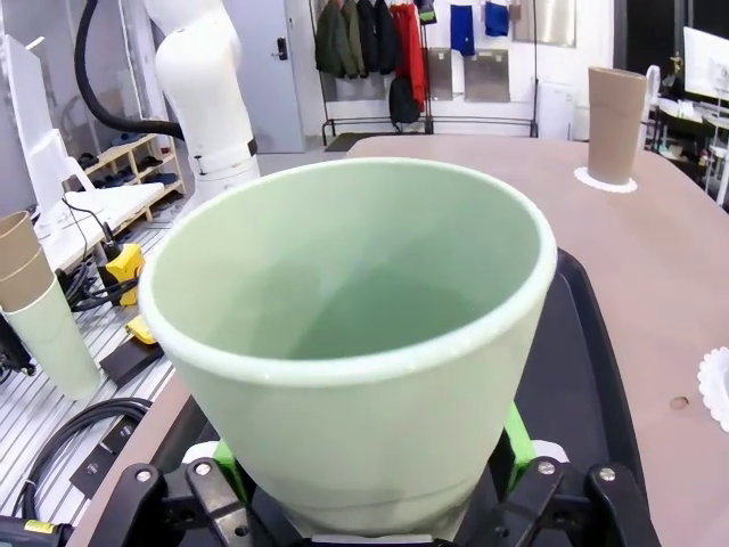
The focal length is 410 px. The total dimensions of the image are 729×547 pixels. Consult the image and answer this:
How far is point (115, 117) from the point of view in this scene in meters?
0.544

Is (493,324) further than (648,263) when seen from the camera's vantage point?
No

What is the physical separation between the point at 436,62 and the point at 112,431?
12.608 ft

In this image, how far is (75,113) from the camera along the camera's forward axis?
2.389 m

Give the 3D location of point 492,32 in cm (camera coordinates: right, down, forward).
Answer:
(110.8, -221.3, 301.5)

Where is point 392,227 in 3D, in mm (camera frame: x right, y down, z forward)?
(7, -16, 112)

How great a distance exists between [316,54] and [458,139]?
11.360 feet

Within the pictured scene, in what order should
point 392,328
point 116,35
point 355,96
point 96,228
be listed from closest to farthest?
1. point 392,328
2. point 96,228
3. point 116,35
4. point 355,96

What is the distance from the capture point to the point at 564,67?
3151 millimetres

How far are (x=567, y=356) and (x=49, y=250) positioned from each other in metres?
0.942

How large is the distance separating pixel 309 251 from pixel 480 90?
3.944 metres

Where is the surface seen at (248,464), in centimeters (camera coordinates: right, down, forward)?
(-2.5, 3.8, 8.0)

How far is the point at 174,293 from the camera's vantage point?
0.081 metres

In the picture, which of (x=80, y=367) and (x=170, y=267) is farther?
(x=80, y=367)

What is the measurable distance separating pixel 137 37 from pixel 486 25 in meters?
3.136

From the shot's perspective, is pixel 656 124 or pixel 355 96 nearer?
pixel 656 124

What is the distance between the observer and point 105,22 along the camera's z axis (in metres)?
2.415

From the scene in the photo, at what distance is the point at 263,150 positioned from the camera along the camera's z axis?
3918mm

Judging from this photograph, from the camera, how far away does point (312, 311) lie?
123 millimetres

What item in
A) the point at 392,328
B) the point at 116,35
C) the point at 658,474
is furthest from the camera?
the point at 116,35

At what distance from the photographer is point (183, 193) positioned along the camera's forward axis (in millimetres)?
3245

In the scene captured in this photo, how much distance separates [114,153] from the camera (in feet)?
8.290

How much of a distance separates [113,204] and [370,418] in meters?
1.052
